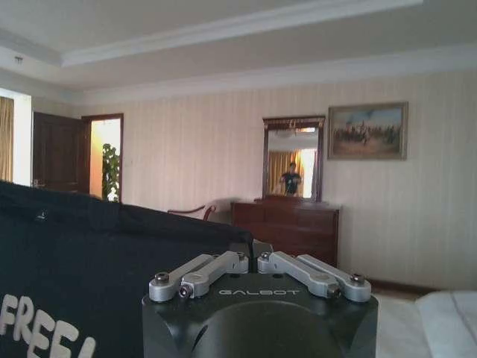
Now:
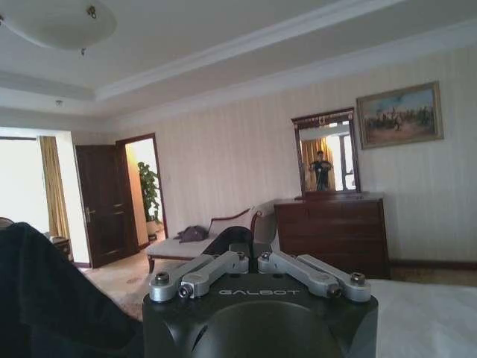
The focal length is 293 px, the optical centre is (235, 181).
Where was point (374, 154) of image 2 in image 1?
[338, 165]
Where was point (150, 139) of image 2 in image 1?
[118, 120]
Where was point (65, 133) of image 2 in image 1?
[25, 98]
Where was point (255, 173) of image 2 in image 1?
[219, 169]
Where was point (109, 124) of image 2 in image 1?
[77, 97]
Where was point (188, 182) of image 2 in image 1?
[150, 169]
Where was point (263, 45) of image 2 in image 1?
[241, 34]
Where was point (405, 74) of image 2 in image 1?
[379, 90]
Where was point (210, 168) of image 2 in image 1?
[175, 158]
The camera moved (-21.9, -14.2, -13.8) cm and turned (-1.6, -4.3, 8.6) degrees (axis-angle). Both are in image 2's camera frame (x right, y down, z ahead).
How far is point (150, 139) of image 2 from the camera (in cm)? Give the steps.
Same point in image 1: (118, 120)
Lens distortion: small
Corrected for the turn = (118, 120) rotated by (1.6, 4.3, -8.6) degrees = (134, 129)
Parallax in x = 134 - 150 = -16 px
Pixels from centre = 134 - 235 = -101 px
Depth = (focal length · move right - pixels from centre · move ahead) / parallax = (293 · (-21.9) - (-101) · (-13.8)) / (-16) = (-6416.7 - 1393.8) / (-16) = -7810.5 / (-16) = 488.2 cm
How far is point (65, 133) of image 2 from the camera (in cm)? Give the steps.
Same point in image 1: (25, 98)
Lens distortion: small
Corrected for the turn = (25, 98) rotated by (1.6, 4.3, -8.6) degrees = (45, 123)
Parallax in x = 45 - 65 = -20 px
Pixels from centre = 45 - 235 = -190 px
Depth = (focal length · move right - pixels from centre · move ahead) / parallax = (293 · (-21.9) - (-190) · (-13.8)) / (-20) = (-6416.7 - 2622) / (-20) = -9038.7 / (-20) = 451.9 cm
